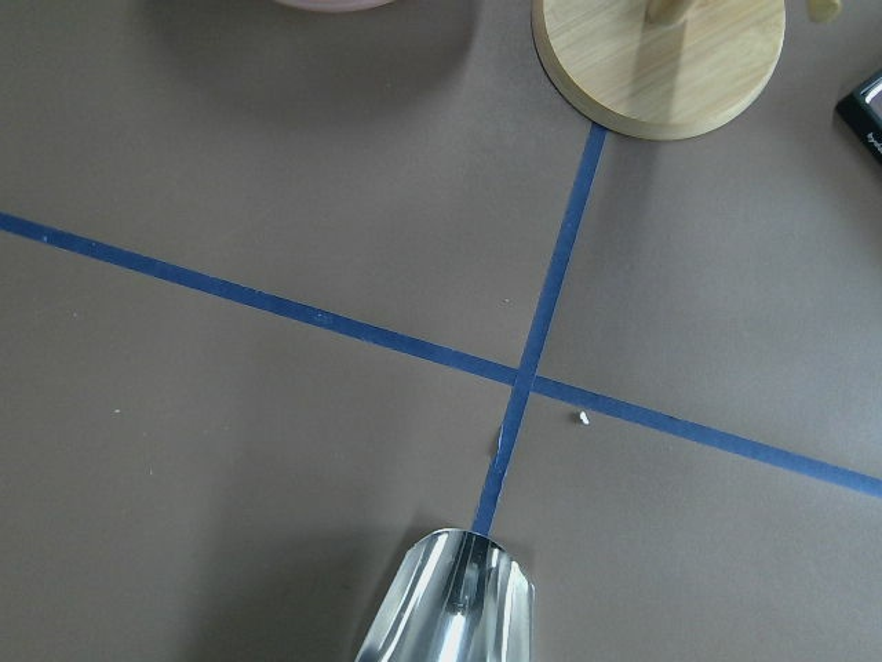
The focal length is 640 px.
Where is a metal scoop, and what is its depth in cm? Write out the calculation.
Location: (458, 603)
Opposite edges: (386, 595), (532, 595)
Size in pixels = 532 - 386 = 146 px
Real size ≈ 7.9 cm
Distance = focal length · real size / size in pixels = 640 · 7.9 / 146 = 34.6 cm
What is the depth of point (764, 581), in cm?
35.4
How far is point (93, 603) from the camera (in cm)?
34.7
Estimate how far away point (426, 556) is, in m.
0.339
